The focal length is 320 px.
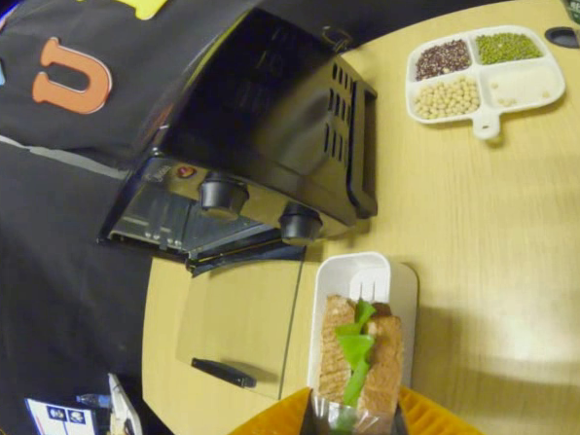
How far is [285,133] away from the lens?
237 mm

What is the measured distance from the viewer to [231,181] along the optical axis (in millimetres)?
207

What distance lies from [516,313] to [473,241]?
70mm

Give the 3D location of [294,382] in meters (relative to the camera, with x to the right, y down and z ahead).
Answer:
(-0.002, 0.196, 0.288)

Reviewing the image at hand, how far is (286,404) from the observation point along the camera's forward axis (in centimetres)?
11.3

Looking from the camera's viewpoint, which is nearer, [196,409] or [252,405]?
[252,405]

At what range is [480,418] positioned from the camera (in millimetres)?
140

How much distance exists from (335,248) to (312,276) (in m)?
0.043

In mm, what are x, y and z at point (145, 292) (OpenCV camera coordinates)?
(-638, 332, 1218)

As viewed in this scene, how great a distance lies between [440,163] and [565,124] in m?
0.123

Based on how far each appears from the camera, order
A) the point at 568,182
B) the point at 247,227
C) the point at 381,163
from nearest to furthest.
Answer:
the point at 568,182
the point at 381,163
the point at 247,227

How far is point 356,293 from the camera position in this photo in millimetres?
260

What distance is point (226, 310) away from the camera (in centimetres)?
43.8

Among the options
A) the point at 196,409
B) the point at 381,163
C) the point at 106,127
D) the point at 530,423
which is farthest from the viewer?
the point at 106,127

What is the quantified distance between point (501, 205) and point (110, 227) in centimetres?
43.9

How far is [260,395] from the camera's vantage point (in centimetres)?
31.9

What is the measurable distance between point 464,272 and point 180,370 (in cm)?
54.5

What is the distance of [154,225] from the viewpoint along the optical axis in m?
0.477

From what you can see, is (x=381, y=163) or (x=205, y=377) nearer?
(x=381, y=163)

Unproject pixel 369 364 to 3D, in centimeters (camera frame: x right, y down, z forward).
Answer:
(3.1, 6.7, 11.0)

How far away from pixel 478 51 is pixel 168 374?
2.596ft

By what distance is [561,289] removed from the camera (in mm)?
139
